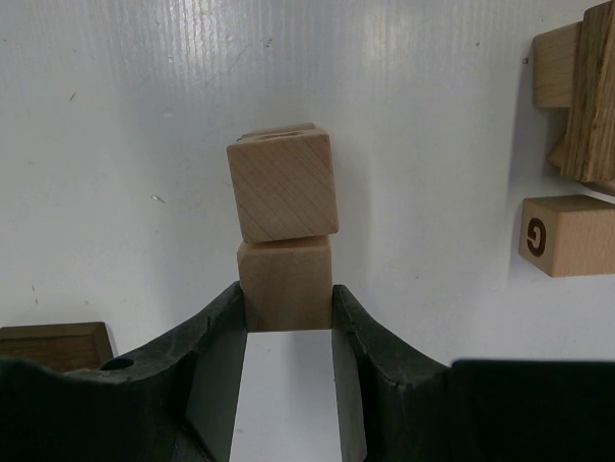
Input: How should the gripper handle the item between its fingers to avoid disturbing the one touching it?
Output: Move slowly and release it gently
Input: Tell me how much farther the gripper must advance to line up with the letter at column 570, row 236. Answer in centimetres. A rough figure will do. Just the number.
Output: 3
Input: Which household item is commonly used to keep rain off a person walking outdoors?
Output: An umbrella
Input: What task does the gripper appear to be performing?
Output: Stacking or moving wooden blocks
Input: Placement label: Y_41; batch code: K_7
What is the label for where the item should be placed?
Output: Y_41
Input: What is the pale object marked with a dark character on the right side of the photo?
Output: A wooden block
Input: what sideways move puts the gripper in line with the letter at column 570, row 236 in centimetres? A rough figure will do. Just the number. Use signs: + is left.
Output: -12
